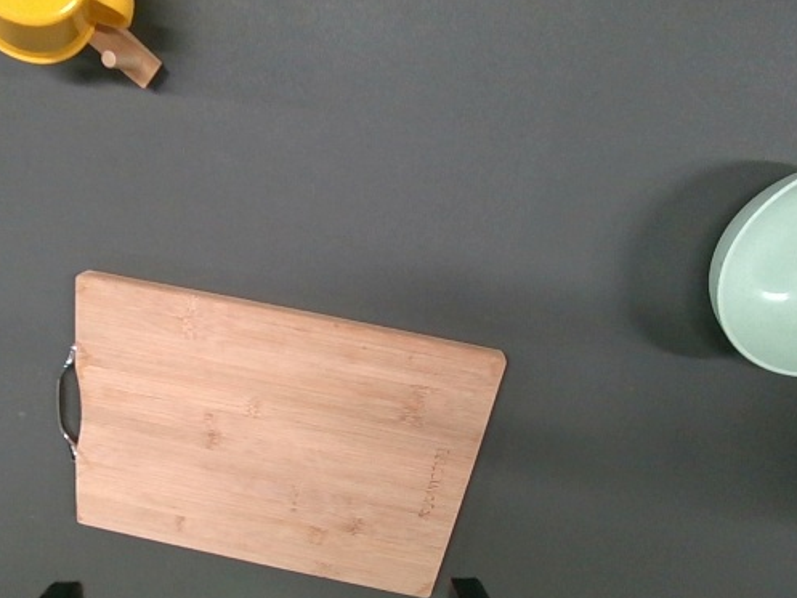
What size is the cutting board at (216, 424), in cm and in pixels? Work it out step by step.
Physical span ≈ 32.5 cm
Opposite edges: (80, 397), (469, 475)
Span in the image = sqrt((469 - 80)^2 + (475 - 397)^2) = 397 px
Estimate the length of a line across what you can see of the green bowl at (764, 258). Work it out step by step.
Physical span ≈ 10.8 cm
Opposite edges: (762, 193), (762, 366)
Span in the image = 366 - 193 = 173 px
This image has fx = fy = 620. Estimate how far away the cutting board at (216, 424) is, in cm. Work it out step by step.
Distance from the camera = focal length * physical span / span in the image = 620 * 32.5 / 397 = 50.8 cm
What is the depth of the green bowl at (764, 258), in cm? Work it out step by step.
Distance from the camera = focal length * physical span / span in the image = 620 * 10.8 / 173 = 38.7 cm
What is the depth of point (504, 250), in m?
0.439
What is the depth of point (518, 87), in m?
0.397
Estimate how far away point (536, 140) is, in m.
0.408
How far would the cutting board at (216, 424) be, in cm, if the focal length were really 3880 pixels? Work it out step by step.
Distance from the camera = focal length * physical span / span in the image = 3880 * 32.5 / 397 = 317.6 cm
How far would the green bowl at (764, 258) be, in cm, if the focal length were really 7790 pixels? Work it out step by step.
Distance from the camera = focal length * physical span / span in the image = 7790 * 10.8 / 173 = 486.3 cm
